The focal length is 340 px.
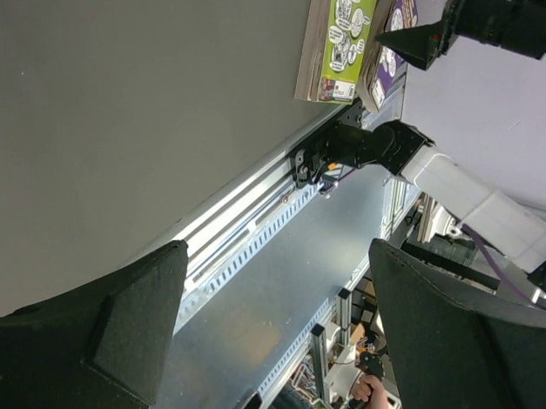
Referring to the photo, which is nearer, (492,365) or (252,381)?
(492,365)

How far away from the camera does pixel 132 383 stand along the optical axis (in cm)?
9.5

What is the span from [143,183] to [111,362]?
256mm

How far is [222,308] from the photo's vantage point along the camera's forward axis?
0.491m

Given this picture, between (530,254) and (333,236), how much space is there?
1.247 feet

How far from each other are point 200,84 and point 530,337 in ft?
1.073

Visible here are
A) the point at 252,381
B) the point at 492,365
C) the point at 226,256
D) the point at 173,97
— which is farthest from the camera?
the point at 252,381

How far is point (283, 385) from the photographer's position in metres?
0.842

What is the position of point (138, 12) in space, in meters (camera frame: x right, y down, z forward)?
(-0.103, -0.148, 0.259)

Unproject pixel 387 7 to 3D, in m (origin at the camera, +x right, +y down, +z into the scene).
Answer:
(0.183, -0.314, 0.533)

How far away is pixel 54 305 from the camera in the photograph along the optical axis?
0.079 metres

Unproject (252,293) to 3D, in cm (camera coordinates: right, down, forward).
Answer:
(-3.2, 14.2, 54.3)

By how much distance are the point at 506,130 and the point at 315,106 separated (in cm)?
43.3

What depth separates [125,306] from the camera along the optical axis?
9.1 centimetres

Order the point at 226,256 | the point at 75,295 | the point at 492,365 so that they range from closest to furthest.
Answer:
the point at 492,365, the point at 75,295, the point at 226,256

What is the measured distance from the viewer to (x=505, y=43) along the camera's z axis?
0.399 m

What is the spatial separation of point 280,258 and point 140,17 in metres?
0.411

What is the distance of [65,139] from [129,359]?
0.710ft

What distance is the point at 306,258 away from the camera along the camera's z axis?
65.8 centimetres

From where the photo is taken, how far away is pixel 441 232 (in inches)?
55.98

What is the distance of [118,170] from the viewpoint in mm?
295

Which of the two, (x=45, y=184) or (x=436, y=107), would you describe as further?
(x=436, y=107)
